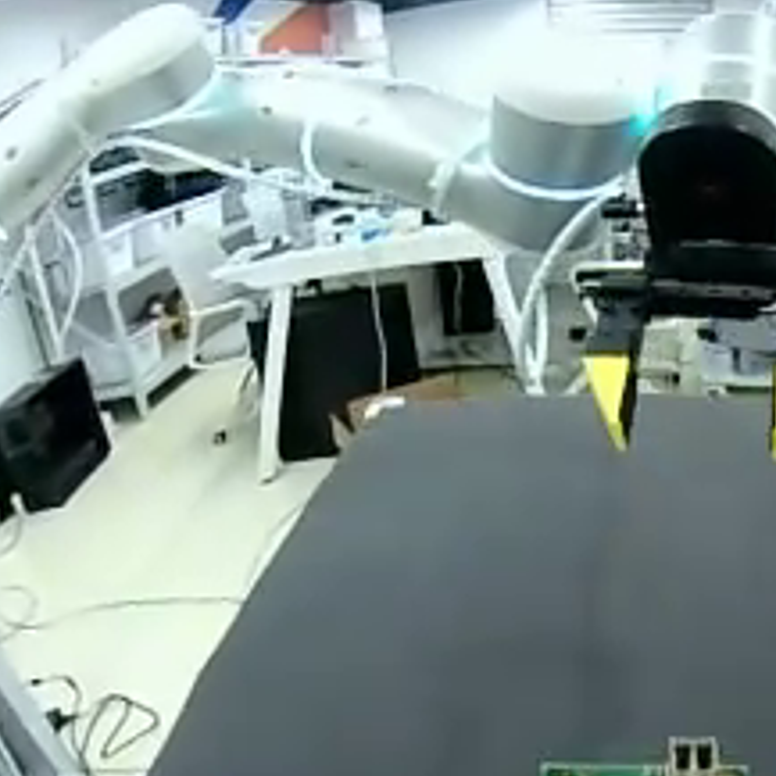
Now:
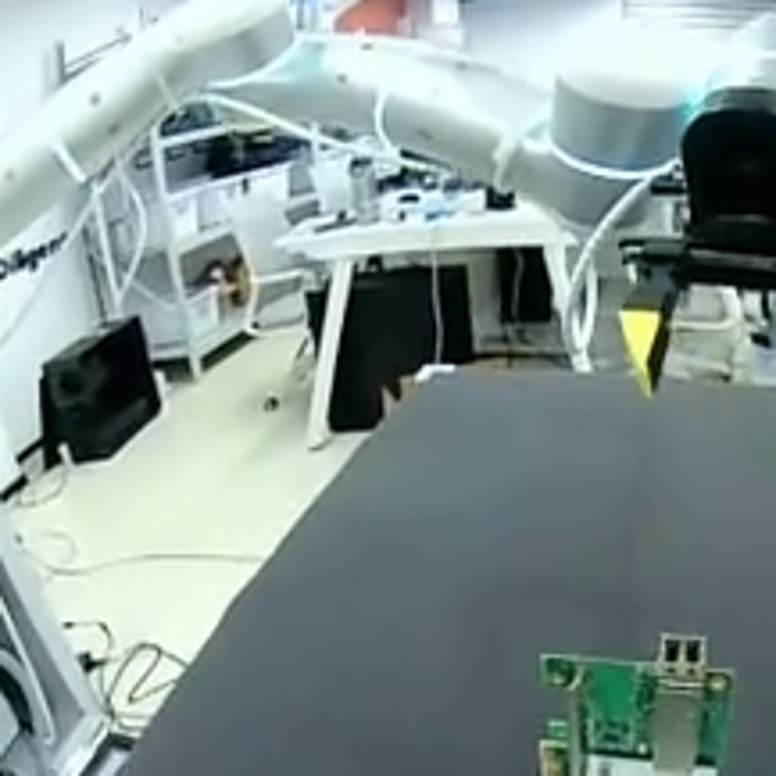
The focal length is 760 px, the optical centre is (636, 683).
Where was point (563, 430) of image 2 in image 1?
[522, 464]
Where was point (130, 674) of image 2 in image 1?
[101, 727]
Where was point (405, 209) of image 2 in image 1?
[341, 230]
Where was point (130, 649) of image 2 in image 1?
[99, 701]
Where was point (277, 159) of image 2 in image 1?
[208, 187]
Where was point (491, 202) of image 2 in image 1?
[427, 219]
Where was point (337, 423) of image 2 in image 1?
[288, 453]
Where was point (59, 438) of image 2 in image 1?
[10, 488]
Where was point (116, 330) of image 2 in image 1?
[59, 374]
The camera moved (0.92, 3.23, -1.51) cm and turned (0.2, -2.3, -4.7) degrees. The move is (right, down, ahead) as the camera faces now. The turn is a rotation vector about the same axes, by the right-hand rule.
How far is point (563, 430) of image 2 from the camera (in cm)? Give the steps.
In image 1: (522, 464)
Lens distortion: too large to triangulate
Estimated depth ≈ 69.8 cm
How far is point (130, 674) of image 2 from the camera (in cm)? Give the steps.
In image 1: (101, 727)
Lens distortion: too large to triangulate
Estimated depth ≈ 159.2 cm
